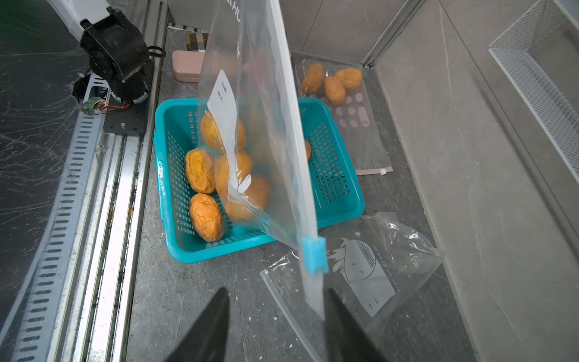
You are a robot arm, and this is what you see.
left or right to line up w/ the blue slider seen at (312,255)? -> I'm going with right.
